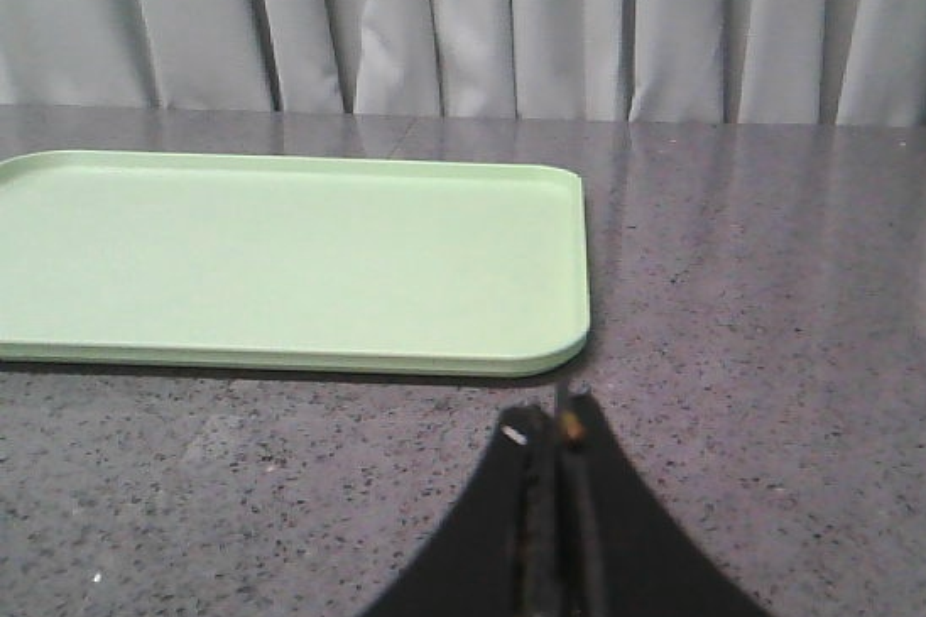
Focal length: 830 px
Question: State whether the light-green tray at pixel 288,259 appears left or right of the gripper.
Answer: left

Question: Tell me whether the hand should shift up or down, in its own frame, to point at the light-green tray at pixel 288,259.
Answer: down

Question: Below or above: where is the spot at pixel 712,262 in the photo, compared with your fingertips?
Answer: above

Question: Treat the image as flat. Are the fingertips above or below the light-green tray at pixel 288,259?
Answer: below

